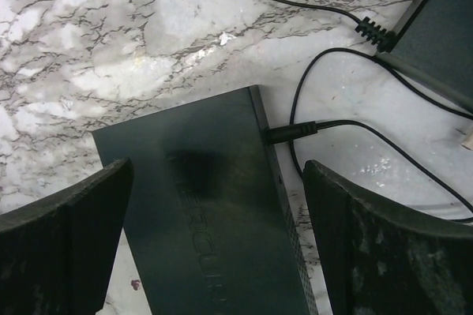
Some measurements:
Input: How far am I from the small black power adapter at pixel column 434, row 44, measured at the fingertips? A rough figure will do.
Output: 107 millimeters.
